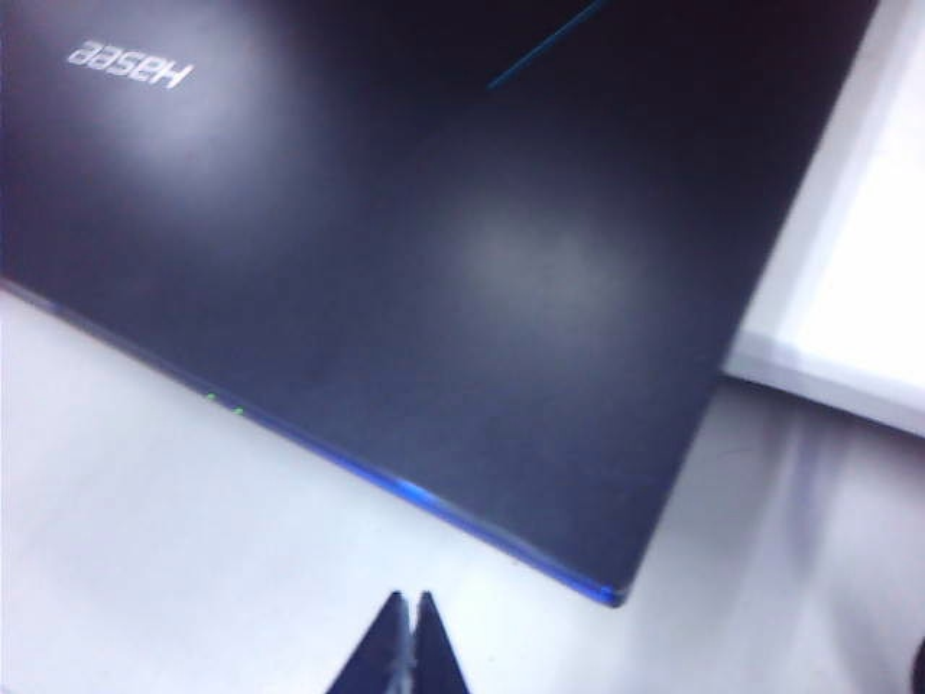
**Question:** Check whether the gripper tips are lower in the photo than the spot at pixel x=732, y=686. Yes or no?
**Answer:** No.

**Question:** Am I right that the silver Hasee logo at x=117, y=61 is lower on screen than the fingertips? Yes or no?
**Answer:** No.

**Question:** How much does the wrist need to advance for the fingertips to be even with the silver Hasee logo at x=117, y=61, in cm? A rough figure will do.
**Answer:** 15 centimeters in the pointing direction.

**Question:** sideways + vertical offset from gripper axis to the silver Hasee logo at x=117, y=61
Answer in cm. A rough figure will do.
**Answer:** It's 10 centimeters to the left and 5 centimeters up.

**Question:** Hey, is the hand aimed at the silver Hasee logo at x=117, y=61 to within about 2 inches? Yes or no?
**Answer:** No

